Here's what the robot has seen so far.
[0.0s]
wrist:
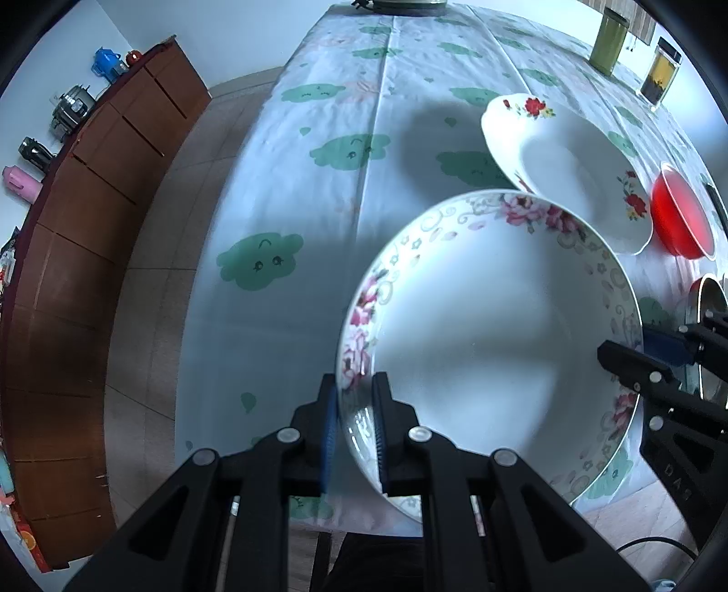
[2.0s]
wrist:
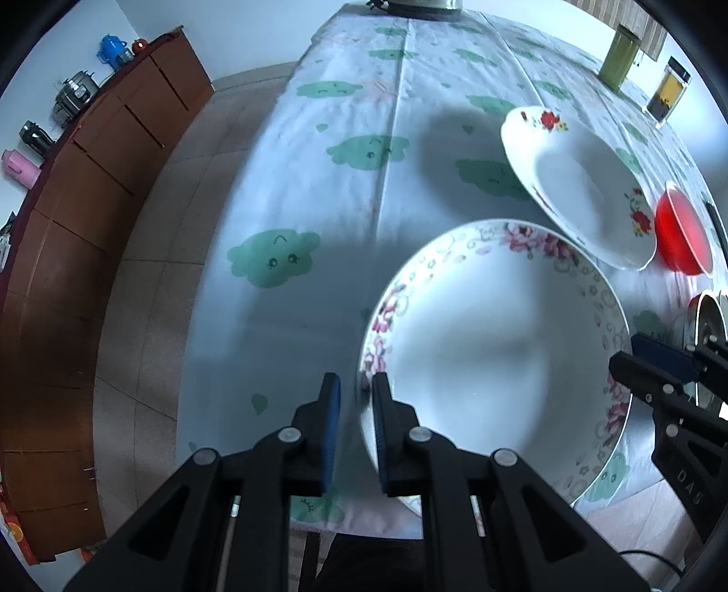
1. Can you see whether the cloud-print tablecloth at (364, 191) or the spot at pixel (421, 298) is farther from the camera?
cloud-print tablecloth at (364, 191)
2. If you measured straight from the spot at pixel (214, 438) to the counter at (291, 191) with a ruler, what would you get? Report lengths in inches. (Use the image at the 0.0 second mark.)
7.6
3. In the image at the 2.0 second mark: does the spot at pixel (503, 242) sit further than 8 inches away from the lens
Nope.
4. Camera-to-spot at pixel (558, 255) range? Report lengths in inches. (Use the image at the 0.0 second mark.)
4.9
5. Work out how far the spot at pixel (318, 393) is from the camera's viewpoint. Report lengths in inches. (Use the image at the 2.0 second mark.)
6.3
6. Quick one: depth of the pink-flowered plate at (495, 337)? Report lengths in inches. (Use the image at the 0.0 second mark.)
5.4
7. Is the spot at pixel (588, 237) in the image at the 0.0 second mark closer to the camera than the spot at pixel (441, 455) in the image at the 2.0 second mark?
Nope.
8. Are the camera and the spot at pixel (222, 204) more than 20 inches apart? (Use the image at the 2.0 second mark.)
Yep.
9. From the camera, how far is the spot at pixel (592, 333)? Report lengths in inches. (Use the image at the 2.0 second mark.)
5.0
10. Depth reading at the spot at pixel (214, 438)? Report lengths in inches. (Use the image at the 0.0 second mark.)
6.4
